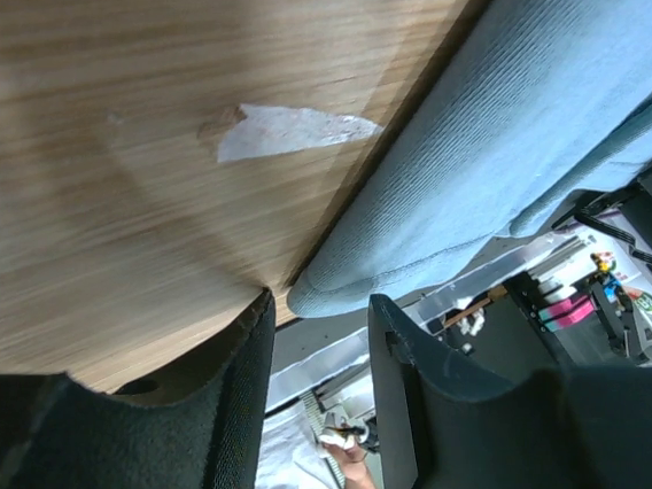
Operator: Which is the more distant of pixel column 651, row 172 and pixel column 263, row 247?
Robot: pixel column 651, row 172
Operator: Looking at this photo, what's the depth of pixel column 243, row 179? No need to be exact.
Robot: roughly 3 in
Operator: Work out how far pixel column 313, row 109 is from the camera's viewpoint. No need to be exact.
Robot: roughly 3 in
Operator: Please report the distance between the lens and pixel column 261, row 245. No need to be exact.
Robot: roughly 4 in
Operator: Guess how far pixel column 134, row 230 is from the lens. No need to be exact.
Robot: roughly 3 in
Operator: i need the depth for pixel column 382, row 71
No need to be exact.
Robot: roughly 3 in
